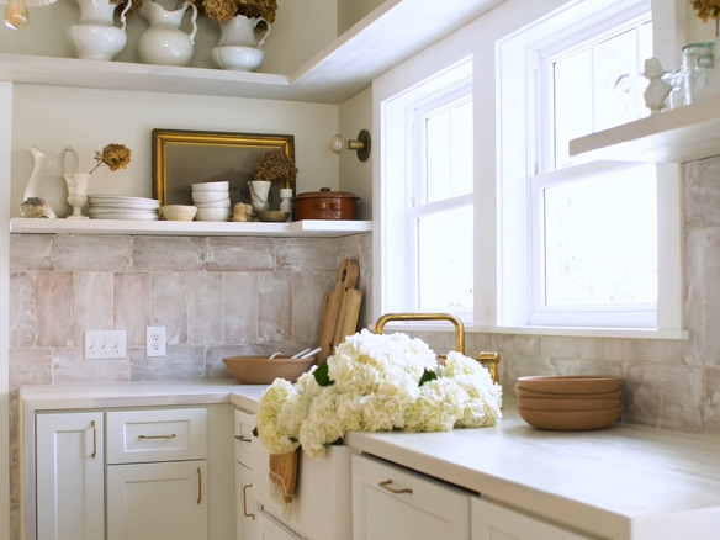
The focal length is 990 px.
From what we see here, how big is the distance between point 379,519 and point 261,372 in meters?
1.61

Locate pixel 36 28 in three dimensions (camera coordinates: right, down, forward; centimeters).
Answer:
(-124, -92, 384)

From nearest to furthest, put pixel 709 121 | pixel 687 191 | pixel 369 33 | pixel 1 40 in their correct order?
pixel 709 121 < pixel 687 191 < pixel 369 33 < pixel 1 40

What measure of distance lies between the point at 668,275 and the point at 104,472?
6.77 ft

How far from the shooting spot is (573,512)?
141 cm

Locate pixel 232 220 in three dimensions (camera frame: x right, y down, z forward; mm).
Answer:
(-502, -197, 3908)

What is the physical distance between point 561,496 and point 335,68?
2464 millimetres

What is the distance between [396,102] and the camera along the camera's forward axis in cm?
373

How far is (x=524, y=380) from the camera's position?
2263mm

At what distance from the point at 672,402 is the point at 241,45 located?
2.45 m

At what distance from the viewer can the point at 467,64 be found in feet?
10.5

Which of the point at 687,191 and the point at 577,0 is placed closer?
the point at 687,191

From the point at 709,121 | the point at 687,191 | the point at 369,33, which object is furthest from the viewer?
the point at 369,33

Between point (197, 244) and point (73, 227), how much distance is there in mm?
559

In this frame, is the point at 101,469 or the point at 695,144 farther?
the point at 101,469

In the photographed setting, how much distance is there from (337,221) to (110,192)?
0.91 m

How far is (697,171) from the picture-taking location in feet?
6.85

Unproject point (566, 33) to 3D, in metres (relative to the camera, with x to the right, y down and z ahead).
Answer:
(0.57, -0.66, 2.72)

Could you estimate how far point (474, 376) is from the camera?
236cm

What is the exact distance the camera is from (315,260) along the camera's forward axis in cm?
420

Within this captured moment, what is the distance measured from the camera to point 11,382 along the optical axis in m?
3.77

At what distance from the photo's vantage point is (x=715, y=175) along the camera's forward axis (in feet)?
6.68

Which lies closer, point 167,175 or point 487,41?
point 487,41
